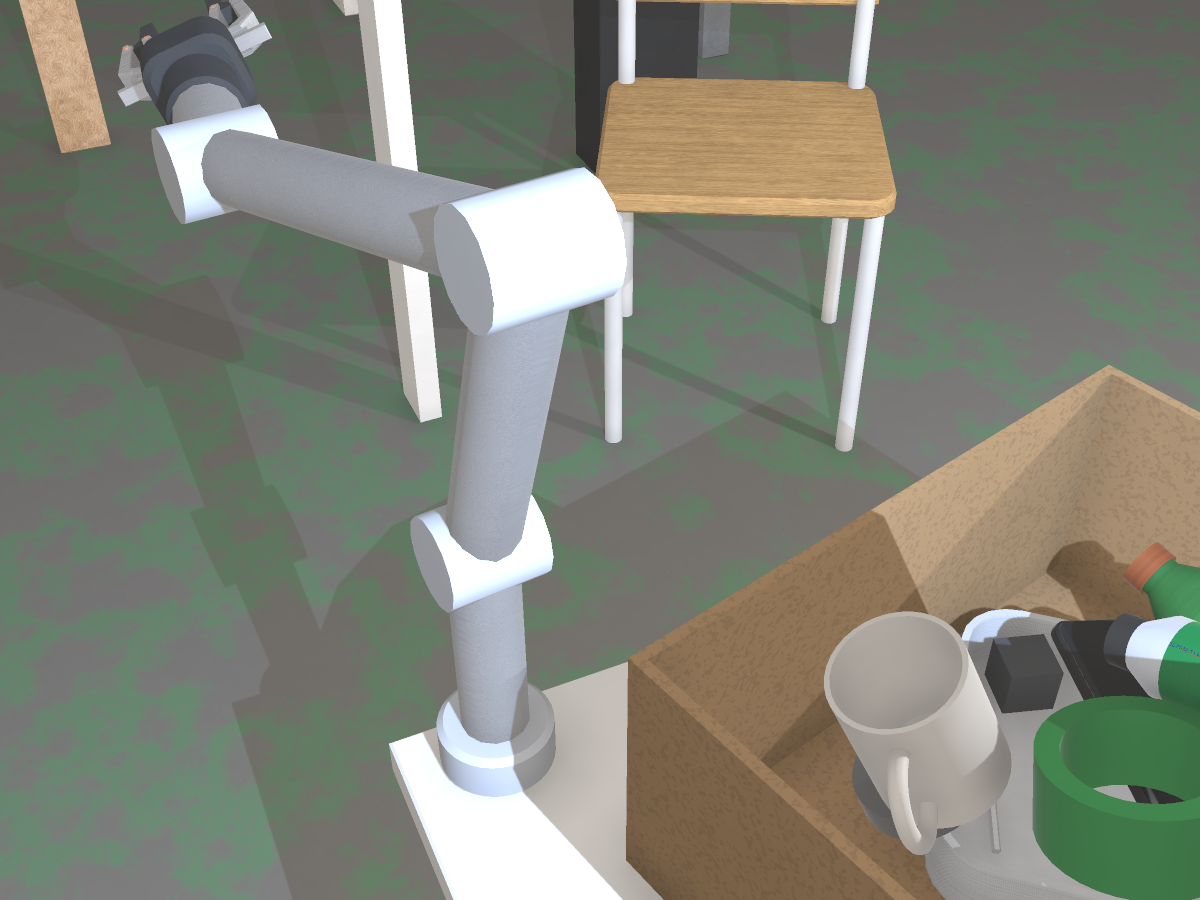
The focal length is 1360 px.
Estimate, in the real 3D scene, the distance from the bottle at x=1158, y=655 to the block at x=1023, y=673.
0.5 ft
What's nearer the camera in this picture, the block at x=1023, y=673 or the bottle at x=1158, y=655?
the bottle
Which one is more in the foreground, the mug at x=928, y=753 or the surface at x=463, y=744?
the mug at x=928, y=753
